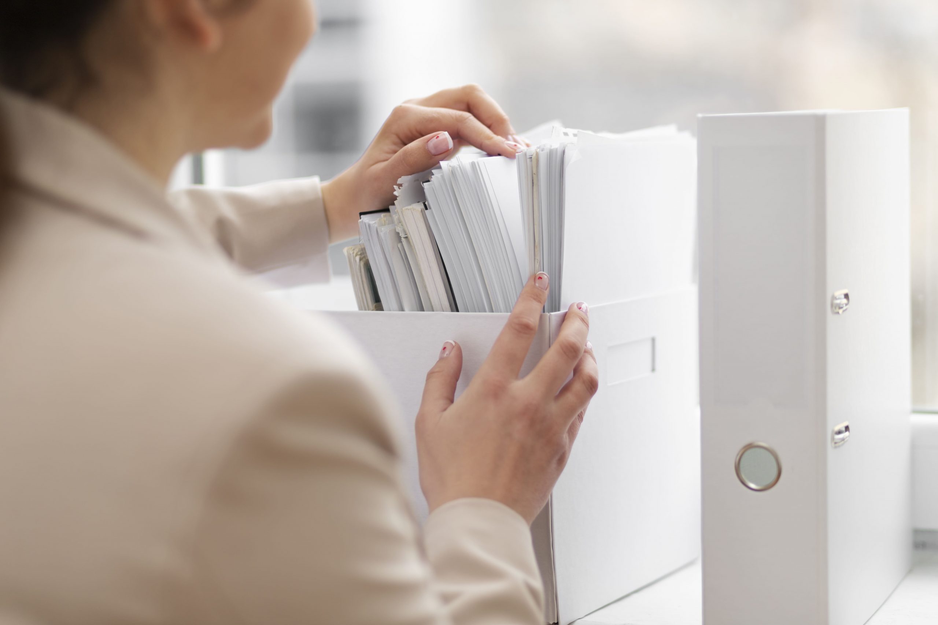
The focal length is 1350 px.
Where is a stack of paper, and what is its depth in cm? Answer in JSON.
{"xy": [491, 222], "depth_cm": 86.3}
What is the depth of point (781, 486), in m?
0.821
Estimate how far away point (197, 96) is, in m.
0.623
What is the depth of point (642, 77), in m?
1.187
